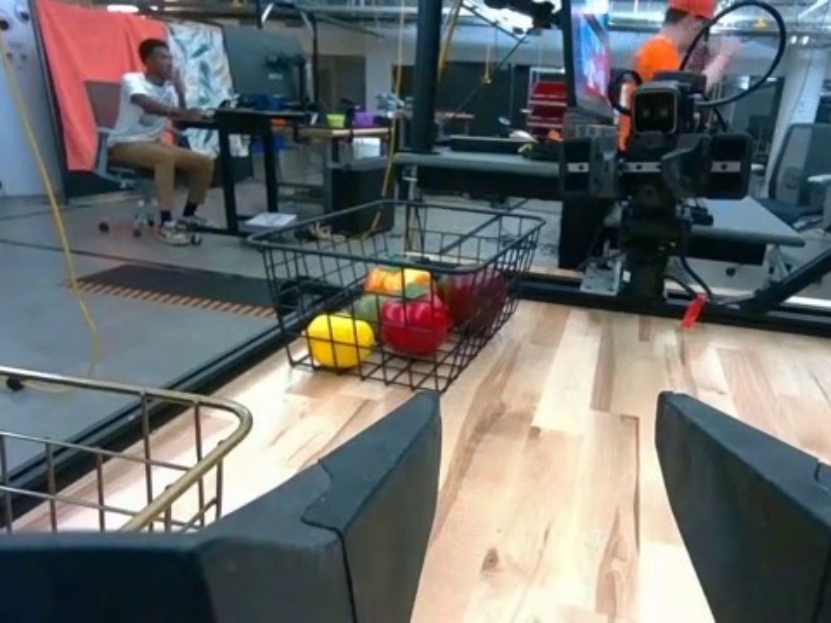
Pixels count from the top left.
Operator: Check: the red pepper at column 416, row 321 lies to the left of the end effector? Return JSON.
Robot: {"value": true}
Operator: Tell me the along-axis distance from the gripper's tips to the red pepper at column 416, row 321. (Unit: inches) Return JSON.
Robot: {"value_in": 16.3}
